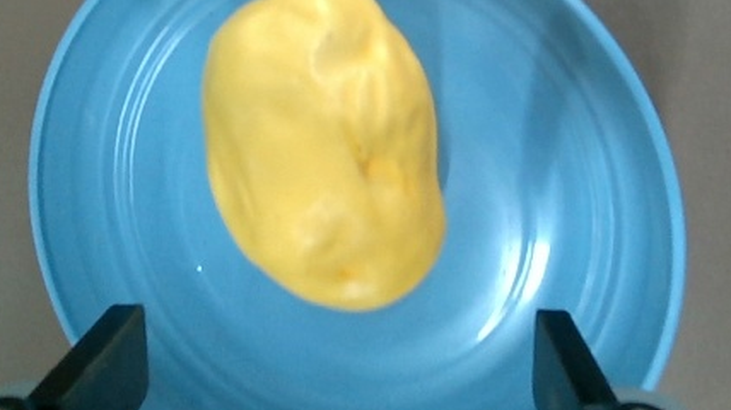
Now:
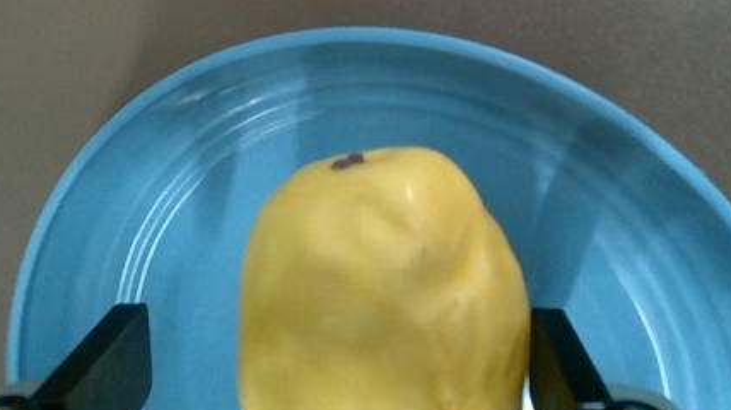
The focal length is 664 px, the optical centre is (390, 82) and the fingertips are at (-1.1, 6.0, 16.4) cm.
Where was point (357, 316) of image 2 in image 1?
[284, 89]
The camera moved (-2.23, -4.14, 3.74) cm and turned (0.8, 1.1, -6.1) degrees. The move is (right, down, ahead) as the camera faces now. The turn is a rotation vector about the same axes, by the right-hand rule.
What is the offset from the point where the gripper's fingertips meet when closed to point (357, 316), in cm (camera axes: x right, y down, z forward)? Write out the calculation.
In image 1: (284, 89)
Lens distortion: small
With the camera's turn undone = (284, 89) rotated by (-0.8, -1.1, 6.1) degrees = (270, 86)
Shift in y = 86 − 316 = -230 px
Pixels from centre = 86 − 82 = 4 px
Depth = (focal length × move down − pixels from centre × move ahead) / shift = (664 × (-4.14) − 4 × 3.74) / (-230) = (-2748.96 − 14.96) / (-230) = -2763.92 / (-230) = 12.0 cm
Right of the camera = (x − centre x) × depth / focal length = (357 − 390) × 12.0 / 664 = -0.6 cm
Down from the camera = (y − centre y) × depth / focal length = (316 − 82) × 12.0 / 664 = 4.2 cm
Offset = (right, down, depth) − fingertips = (-0.6, 4.2, 12.0) − (-1.1, 6.0, 16.4) = (0.5, -1.8, -4.4) cm
Would closing now pinch that exact spot? no
